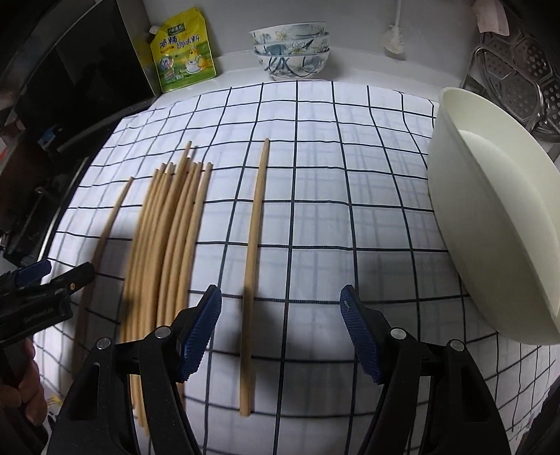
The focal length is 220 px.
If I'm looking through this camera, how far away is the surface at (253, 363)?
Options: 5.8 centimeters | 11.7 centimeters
11.7 centimeters

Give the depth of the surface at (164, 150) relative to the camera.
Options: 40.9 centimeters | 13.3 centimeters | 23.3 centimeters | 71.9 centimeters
23.3 centimeters

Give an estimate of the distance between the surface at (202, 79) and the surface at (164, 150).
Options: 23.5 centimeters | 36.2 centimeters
23.5 centimeters

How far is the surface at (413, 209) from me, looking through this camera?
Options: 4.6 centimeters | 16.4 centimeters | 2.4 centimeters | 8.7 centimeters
16.4 centimeters

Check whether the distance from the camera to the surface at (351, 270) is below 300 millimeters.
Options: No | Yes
Yes

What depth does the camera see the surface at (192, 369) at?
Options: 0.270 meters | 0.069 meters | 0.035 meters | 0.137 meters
0.069 meters

